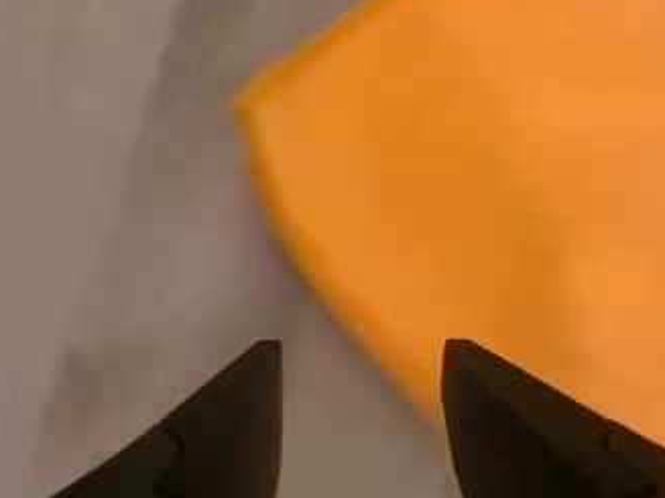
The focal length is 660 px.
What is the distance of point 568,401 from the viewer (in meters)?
0.08

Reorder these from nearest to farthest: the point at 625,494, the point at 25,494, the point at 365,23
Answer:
the point at 625,494, the point at 25,494, the point at 365,23

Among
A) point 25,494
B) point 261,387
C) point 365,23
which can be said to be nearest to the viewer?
point 261,387

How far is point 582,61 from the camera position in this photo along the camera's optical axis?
0.17 metres

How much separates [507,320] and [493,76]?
0.06m

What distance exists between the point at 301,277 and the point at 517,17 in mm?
85

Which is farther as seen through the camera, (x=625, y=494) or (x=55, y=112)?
(x=55, y=112)

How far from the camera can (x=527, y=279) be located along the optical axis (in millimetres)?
156

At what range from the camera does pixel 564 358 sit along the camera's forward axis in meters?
0.15

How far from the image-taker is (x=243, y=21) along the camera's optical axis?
6.47 inches

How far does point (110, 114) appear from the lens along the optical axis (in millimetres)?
158

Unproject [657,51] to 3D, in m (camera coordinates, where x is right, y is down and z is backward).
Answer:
(0.082, -0.050, -0.169)

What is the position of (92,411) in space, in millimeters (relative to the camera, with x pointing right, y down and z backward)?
(-54, 36, -146)

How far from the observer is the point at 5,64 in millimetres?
159

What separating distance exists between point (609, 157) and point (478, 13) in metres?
0.05

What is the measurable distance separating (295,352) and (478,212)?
54mm

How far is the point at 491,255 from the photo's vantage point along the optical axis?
0.515 feet

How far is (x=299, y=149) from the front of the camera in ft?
0.52

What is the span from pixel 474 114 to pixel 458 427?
0.291 feet

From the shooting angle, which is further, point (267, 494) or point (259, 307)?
point (259, 307)

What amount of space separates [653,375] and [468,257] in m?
0.05

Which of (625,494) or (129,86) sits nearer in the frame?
(625,494)

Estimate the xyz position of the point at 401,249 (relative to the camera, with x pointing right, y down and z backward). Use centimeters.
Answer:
(1.6, 0.0, -15.6)
